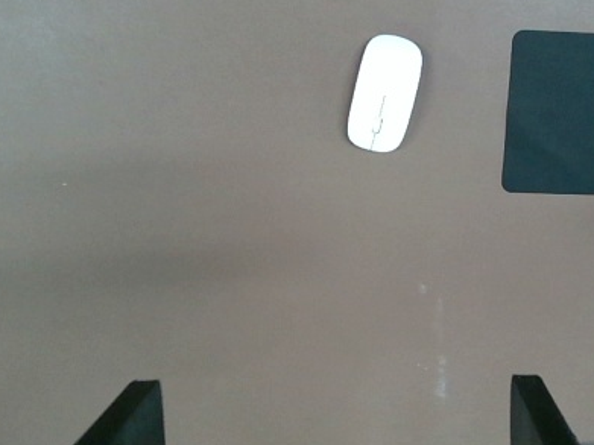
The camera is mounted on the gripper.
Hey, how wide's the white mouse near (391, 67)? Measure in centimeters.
I'd estimate 5.7 centimeters.
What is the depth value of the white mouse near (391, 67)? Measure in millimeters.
Close to 562 millimeters.
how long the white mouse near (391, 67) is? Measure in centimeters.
Looks like 11.2 centimeters.
